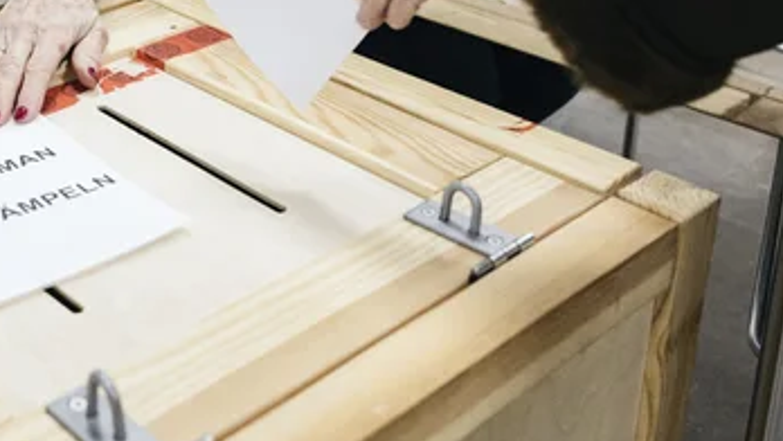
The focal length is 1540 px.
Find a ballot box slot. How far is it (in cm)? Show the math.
Location: (194, 160)
Opposite edges: (97, 109), (284, 212)
Size in pixels = sqrt((284 - 97)**2 + (212 - 109)**2) = 213 px
Physical size ~ 11.1 cm
Distance = focal length * physical size / size in pixels = 1540 * 11.1 / 213 = 80.3 cm
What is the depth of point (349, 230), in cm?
77.9
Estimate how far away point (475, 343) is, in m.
0.695
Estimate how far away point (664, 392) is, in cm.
82.7
